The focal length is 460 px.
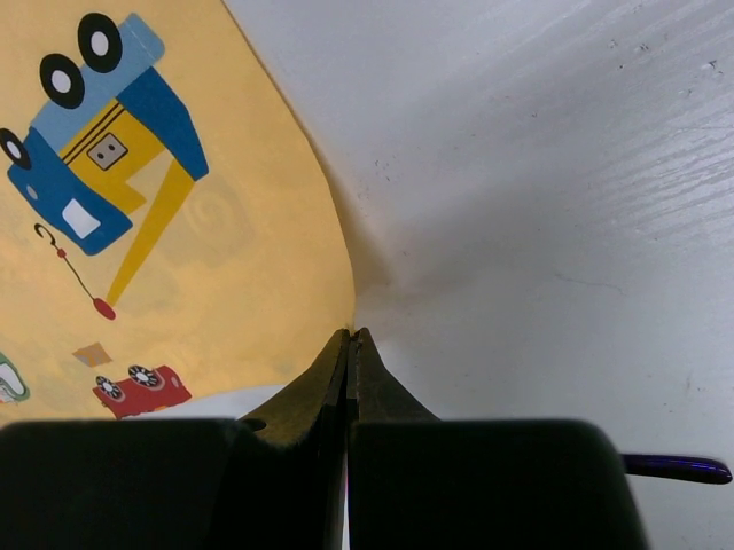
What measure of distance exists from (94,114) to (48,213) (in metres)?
0.068

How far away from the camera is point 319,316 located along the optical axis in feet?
0.610

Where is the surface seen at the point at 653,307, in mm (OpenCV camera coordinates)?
(87, 9, 138)

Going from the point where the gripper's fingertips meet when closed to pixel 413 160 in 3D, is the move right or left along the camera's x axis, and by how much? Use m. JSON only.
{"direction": "right", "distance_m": 0.019}

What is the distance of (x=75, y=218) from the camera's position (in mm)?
201

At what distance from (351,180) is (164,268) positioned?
0.103 m

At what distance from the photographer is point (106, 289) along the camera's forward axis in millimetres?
224

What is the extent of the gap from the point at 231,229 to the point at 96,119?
0.207 feet

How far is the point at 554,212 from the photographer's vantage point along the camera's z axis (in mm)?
133

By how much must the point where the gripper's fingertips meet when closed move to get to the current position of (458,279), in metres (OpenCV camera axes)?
(0.036, -0.019, 0.007)

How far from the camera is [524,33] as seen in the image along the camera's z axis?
11.1 centimetres

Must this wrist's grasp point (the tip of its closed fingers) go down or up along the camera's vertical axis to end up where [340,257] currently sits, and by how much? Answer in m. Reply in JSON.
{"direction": "up", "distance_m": 0.027}

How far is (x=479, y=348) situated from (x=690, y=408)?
0.073m

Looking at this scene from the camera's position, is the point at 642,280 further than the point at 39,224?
No

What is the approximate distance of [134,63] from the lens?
0.487 feet

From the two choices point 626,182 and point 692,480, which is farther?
point 692,480

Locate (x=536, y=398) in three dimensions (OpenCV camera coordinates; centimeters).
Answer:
(6.4, 4.6, 17.4)

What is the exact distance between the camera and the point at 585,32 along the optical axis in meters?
0.106

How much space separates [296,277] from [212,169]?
0.050 meters

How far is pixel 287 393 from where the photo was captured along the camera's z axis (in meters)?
0.091

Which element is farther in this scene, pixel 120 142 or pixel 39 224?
pixel 39 224

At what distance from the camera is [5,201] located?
0.690 ft

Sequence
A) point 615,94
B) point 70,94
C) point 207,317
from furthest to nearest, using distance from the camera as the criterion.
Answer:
point 207,317
point 70,94
point 615,94

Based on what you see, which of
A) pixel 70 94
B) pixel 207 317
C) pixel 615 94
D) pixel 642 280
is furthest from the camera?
pixel 207 317

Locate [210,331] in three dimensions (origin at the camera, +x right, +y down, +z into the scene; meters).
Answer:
(-0.076, 0.025, 0.215)

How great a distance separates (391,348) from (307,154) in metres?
0.084

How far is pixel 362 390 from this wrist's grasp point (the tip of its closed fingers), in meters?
0.057
